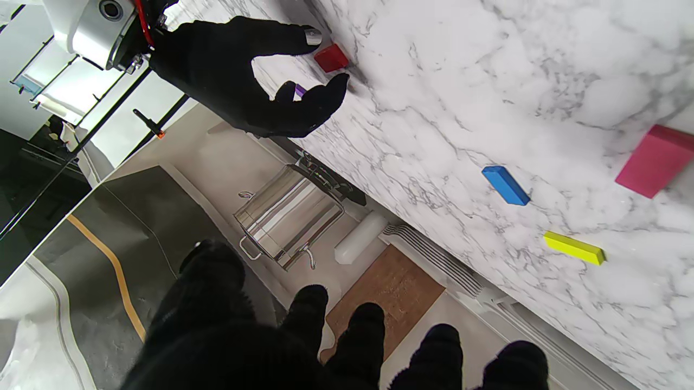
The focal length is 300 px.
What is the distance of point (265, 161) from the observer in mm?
980

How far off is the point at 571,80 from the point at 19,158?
269.38 inches

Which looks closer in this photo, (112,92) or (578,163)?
(578,163)

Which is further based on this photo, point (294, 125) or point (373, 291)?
point (373, 291)

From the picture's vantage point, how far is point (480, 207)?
1.107ft

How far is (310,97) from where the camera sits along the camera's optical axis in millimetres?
269

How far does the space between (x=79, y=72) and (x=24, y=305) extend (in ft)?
14.059

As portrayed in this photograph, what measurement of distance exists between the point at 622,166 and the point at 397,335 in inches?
22.52

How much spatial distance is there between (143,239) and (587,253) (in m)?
1.060

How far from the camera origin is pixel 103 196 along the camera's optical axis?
1.032 meters

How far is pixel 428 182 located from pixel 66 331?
108.1cm

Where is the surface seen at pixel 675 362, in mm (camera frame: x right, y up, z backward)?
(364, -168, -311)

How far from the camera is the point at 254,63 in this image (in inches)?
18.91

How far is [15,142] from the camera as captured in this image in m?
4.590

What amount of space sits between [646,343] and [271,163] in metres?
0.909

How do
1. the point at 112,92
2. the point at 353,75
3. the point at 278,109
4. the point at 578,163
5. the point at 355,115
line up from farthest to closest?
the point at 112,92, the point at 355,115, the point at 353,75, the point at 278,109, the point at 578,163

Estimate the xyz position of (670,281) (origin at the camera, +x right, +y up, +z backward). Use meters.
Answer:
(0.240, -0.054, -0.210)

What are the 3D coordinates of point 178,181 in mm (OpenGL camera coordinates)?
(-547, 88, -999)

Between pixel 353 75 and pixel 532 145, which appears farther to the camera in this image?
pixel 353 75

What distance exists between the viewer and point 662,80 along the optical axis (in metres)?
0.114

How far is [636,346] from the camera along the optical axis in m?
0.353

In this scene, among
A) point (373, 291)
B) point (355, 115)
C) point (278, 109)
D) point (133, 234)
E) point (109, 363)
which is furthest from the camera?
point (133, 234)

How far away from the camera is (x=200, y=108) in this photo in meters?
1.041
